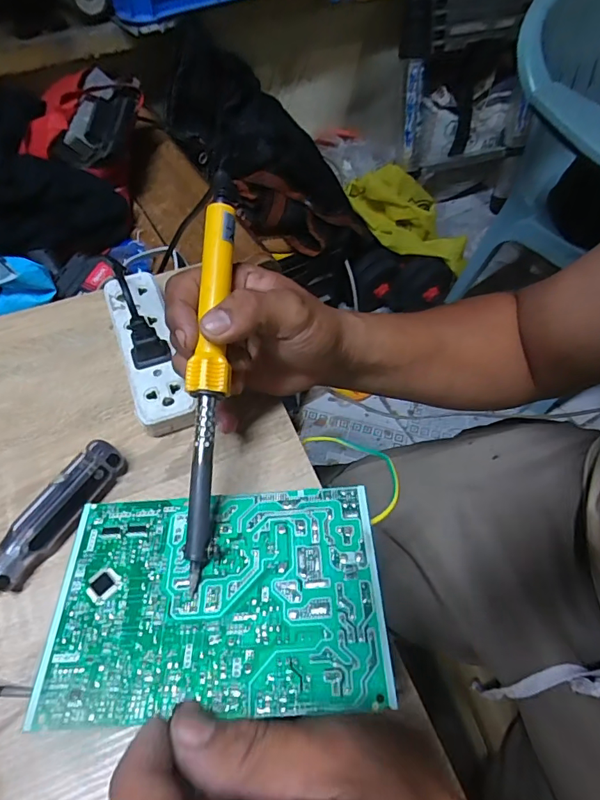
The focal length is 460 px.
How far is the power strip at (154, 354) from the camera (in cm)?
36.1
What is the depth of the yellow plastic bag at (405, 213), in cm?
134.1
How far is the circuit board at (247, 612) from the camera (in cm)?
25.1
